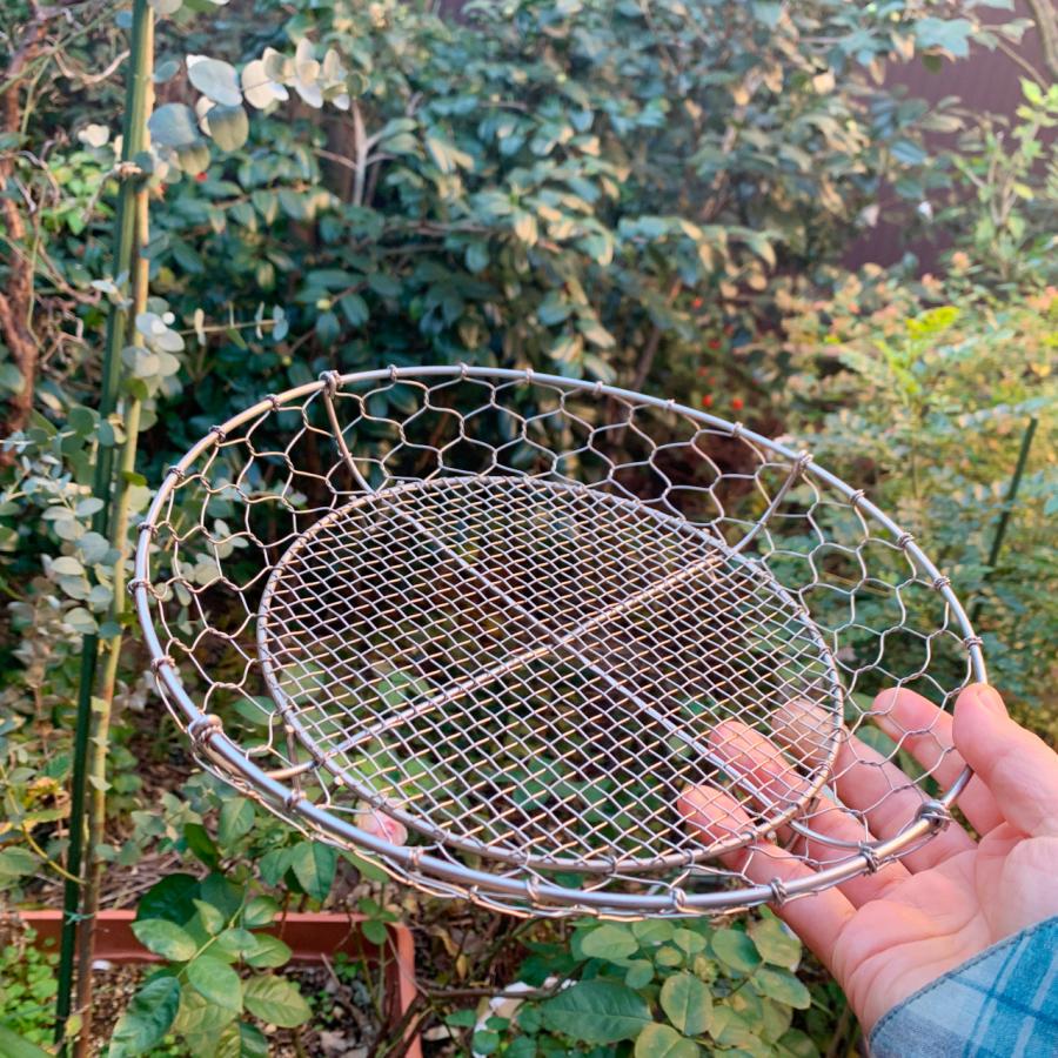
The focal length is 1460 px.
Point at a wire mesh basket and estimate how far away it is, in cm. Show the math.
Position in the image: (549, 642)
Edges: (138, 554), (966, 777)
Apparent size = √((966 − 138)² + (777 − 554)²) = 858 px
Actual size ≈ 28.9 cm
Distance = focal length × actual size ÷ apparent size = 1460 × 28.9 ÷ 858 = 49.2 cm
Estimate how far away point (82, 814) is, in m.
0.456
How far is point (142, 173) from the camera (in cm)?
41.5
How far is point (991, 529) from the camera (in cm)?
64.9
